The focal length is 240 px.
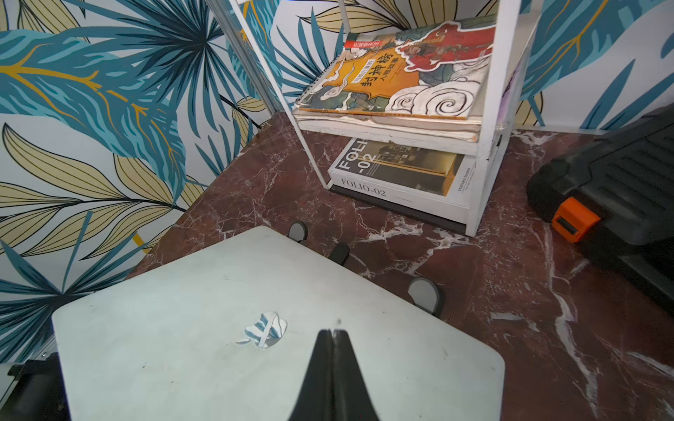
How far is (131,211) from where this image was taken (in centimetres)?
63.1

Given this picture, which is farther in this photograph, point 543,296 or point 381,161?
point 381,161

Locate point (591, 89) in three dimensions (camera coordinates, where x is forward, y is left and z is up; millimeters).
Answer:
(394, -435, 183)

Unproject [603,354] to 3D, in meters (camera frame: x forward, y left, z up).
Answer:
(0.257, -0.297, -0.150)

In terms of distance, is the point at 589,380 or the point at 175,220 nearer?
the point at 589,380

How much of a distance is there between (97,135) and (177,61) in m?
0.261

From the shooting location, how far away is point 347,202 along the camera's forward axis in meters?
0.502

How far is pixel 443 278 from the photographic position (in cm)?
35.4

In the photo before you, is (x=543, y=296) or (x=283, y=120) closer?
(x=543, y=296)

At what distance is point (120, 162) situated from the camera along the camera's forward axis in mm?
589

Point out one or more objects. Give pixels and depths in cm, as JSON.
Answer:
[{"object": "apple logo", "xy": [264, 329], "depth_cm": 20.1}]

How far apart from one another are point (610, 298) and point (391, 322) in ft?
0.953

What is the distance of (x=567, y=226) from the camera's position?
0.999 feet

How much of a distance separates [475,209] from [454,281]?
4.12 inches

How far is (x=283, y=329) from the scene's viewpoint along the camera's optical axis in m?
0.201

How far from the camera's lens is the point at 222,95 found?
749mm

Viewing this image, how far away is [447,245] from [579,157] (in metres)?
0.194

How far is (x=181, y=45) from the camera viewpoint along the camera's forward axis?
63.2 cm
